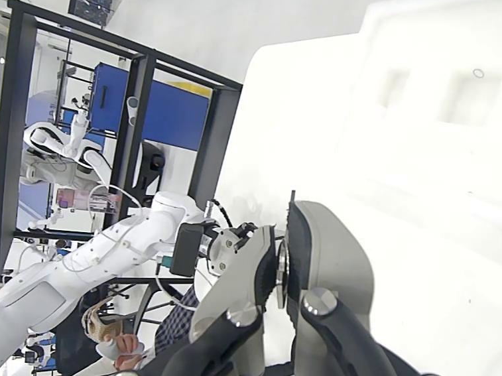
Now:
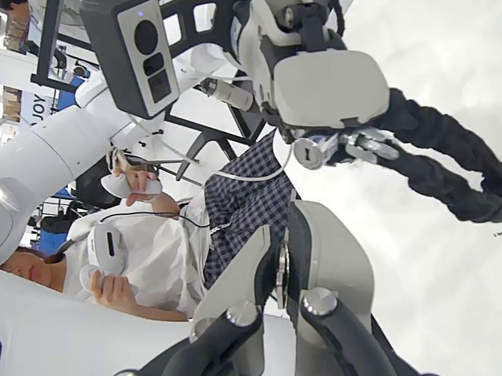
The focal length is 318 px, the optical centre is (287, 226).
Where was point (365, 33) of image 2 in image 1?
[239, 183]
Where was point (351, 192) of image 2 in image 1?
hidden
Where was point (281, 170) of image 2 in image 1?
hidden
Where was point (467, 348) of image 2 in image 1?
out of view
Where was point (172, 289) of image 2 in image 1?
out of view
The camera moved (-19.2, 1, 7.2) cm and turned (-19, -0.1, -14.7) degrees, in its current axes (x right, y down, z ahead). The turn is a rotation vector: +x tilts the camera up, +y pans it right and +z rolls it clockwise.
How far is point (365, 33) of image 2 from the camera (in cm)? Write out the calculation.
In image 1: (239, 183)
Lens distortion: too large to triangulate
Depth by eye ≈ 55.9 cm
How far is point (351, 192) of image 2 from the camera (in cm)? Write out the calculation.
In image 1: hidden, so can't triangulate
Depth by eye ≈ 54.9 cm
